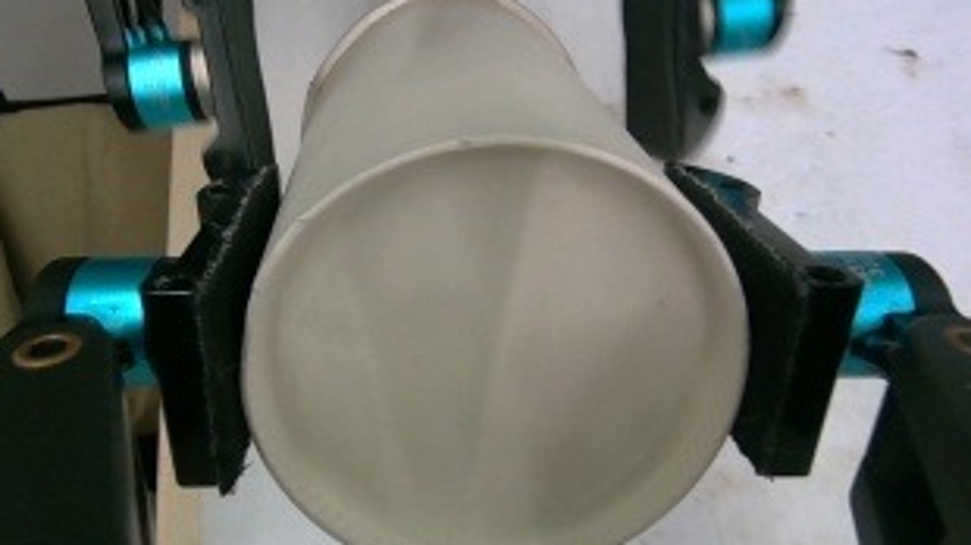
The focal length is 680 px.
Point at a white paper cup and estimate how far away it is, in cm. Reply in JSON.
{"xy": [496, 324], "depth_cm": 7.3}
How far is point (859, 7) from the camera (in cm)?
26.2
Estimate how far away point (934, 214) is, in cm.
22.5
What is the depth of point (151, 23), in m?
0.116
